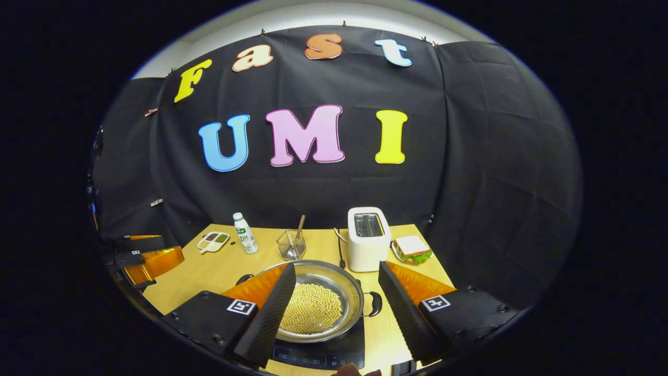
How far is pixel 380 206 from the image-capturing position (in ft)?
3.114

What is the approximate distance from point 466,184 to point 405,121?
52.2cm

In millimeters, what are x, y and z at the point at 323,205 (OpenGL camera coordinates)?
(-65, -86, -928)

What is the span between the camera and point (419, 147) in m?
0.844

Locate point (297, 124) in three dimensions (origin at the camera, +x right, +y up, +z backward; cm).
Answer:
(-19.7, 39.5, -78.7)

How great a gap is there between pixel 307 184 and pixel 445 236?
927 mm

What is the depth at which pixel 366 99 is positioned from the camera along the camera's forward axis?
2.482 ft

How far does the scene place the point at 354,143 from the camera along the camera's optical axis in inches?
32.60

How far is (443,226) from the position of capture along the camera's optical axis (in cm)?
89.4

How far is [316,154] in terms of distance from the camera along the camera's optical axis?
33.04 inches

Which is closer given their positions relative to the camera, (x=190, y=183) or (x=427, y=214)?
(x=190, y=183)

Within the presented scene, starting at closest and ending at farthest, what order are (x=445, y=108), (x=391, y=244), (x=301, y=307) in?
1. (x=301, y=307)
2. (x=391, y=244)
3. (x=445, y=108)

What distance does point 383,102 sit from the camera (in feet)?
2.500

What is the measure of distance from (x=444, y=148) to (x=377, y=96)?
0.537 metres

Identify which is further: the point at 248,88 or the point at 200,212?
the point at 200,212

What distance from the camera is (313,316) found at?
29.5 cm

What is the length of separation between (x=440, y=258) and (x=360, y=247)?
2.751 feet

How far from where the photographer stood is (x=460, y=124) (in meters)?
0.701

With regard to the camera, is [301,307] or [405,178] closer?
[301,307]

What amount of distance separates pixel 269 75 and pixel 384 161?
0.871 meters

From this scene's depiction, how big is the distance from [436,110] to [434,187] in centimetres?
54.8

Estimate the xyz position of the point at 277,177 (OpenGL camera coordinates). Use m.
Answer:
(-0.314, 0.089, -0.876)

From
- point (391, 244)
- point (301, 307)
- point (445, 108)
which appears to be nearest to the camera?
point (301, 307)
